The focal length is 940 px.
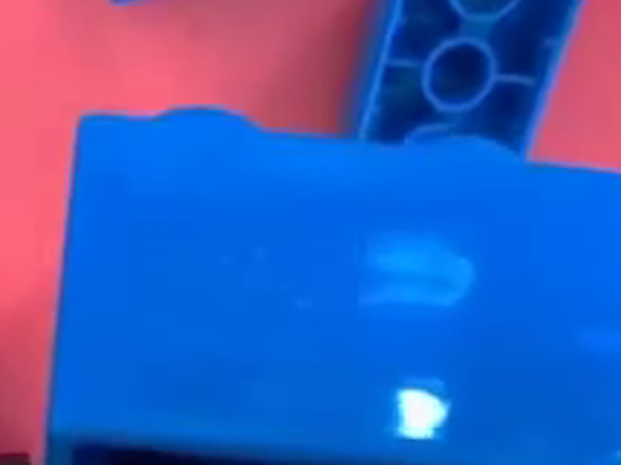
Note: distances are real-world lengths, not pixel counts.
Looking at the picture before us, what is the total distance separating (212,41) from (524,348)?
163mm

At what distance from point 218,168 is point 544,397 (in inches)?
0.87

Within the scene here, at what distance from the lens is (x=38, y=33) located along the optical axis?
0.657 feet

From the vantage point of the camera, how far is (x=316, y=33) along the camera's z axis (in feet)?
0.688

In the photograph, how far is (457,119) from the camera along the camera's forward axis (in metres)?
0.208

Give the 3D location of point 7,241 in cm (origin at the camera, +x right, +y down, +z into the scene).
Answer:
(-7.3, 0.2, 21.8)

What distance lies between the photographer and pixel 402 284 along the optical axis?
55 millimetres

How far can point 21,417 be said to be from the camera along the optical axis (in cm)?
23.9

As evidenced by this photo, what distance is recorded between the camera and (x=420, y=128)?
8.09 inches

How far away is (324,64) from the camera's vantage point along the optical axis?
0.698ft

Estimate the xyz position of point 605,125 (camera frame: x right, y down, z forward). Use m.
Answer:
(0.062, -0.023, 0.229)

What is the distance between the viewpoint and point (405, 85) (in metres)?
0.204

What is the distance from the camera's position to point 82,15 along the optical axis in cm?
20.0

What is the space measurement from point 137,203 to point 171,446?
0.015 meters

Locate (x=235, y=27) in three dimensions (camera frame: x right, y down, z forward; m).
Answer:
(-0.017, -0.043, 0.207)
